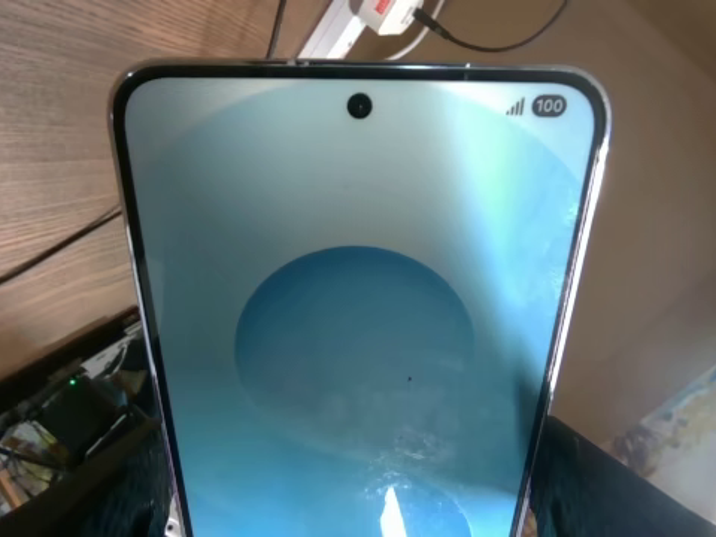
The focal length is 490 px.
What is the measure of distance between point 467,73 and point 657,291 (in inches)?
36.85

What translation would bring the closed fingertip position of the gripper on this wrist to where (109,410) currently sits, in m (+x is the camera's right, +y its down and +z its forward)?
(-0.254, 0.113, 0.397)

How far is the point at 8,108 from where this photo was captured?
0.705ft

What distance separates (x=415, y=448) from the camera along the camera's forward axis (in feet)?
0.29

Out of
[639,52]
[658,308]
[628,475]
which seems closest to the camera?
[628,475]

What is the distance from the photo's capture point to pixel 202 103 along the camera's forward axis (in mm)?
68

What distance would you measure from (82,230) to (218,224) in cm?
33.2

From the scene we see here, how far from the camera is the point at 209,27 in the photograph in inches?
11.69

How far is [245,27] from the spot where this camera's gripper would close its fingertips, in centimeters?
31.8

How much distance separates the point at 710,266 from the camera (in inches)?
32.36

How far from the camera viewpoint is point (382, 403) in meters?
0.09

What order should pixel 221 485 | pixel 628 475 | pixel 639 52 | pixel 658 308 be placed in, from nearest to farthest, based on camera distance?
pixel 628 475, pixel 221 485, pixel 639 52, pixel 658 308

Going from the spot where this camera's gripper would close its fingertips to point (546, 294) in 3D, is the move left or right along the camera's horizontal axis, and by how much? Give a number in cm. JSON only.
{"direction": "right", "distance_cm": 3.3}

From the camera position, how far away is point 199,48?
0.30 meters

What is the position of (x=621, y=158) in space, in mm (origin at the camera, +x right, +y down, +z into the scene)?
(431, -179, 793)

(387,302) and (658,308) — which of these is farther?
(658,308)

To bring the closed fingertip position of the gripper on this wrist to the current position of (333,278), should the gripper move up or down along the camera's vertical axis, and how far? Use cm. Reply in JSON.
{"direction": "up", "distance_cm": 3.3}

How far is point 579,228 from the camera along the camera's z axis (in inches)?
2.94

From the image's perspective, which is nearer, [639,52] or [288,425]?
[288,425]

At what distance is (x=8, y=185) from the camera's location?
9.89 inches

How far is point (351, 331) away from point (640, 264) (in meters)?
0.90

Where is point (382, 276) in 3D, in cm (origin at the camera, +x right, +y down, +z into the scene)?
(0.4, 0.1, 7.7)

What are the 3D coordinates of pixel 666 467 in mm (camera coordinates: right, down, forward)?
(1625, 1052, 2541)

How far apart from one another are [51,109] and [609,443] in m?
1.05

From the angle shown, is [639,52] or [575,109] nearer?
[575,109]

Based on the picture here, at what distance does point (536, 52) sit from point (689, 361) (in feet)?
2.02

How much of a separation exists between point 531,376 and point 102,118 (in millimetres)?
281
